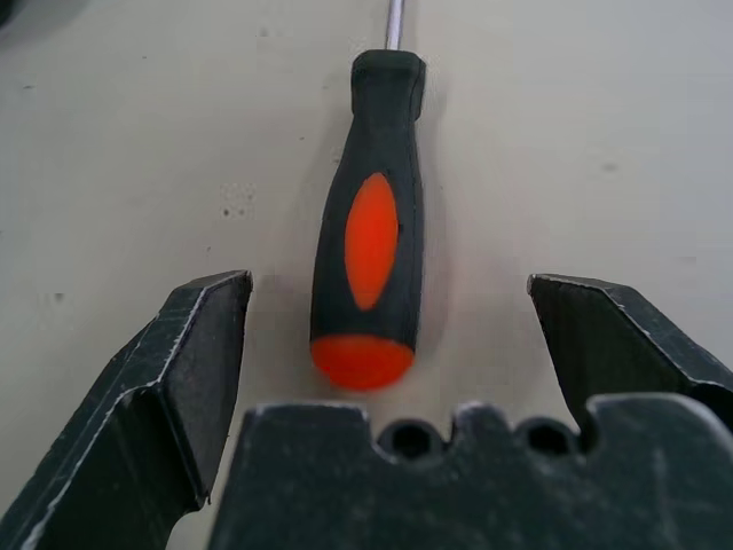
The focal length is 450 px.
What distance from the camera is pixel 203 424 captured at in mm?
69

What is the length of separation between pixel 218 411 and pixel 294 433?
28 millimetres

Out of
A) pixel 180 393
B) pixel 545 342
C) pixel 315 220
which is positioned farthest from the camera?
pixel 315 220

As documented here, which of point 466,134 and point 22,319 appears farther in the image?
point 466,134

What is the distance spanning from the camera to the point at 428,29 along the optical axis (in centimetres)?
15.5

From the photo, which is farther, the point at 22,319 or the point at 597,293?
the point at 22,319

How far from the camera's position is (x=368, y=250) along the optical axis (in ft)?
0.34

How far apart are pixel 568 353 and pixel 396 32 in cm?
12.1

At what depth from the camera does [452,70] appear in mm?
148

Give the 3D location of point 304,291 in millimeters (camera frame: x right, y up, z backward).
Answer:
(-15, -5, -119)

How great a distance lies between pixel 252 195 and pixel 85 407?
0.09 meters

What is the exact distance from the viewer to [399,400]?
0.11 meters

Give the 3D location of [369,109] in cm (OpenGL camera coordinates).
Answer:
(0.2, 4.4, -12.3)

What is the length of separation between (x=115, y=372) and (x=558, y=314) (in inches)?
3.10

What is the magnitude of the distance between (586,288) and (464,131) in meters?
0.07

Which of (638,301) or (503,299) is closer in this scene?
(638,301)

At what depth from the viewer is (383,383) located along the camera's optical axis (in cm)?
10.1

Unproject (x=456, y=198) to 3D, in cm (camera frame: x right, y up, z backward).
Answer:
(2.6, 2.1, -12.9)

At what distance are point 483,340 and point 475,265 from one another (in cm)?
2.0

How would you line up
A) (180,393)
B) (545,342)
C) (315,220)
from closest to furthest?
(180,393) < (545,342) < (315,220)

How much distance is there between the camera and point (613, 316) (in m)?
0.07

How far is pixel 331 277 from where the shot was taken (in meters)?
0.10

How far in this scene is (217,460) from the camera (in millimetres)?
73
